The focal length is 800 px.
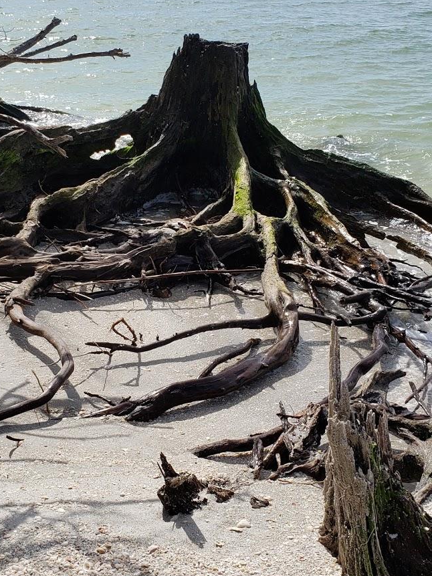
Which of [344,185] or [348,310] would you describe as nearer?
[348,310]

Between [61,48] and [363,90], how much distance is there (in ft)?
49.3

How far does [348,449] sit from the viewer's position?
3.25m

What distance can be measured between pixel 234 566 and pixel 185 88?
22.6 feet

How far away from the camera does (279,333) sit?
608 cm

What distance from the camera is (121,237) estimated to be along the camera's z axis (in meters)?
7.65

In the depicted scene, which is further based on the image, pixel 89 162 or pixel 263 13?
pixel 263 13

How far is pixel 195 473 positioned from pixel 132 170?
517 cm

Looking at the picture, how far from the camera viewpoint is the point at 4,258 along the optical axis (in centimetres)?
679

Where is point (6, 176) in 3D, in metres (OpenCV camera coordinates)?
(-2.19, -1.16, 8.24)

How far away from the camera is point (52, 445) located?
4418 mm

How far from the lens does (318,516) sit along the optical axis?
3720 mm

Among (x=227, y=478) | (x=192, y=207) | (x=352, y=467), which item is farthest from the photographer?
(x=192, y=207)

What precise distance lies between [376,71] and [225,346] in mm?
18869

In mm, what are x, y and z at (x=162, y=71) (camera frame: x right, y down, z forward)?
(-1561, -6261, 22836)

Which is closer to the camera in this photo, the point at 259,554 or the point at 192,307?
the point at 259,554

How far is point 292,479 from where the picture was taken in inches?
164

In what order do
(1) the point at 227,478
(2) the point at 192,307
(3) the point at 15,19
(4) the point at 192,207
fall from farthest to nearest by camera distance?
(3) the point at 15,19, (4) the point at 192,207, (2) the point at 192,307, (1) the point at 227,478

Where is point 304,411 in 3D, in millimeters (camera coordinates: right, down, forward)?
(529, 734, 4841)

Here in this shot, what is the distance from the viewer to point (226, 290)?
7.27 meters

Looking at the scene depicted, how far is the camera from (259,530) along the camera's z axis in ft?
11.7

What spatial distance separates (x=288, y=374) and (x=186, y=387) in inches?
39.1

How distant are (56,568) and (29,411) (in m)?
1.87
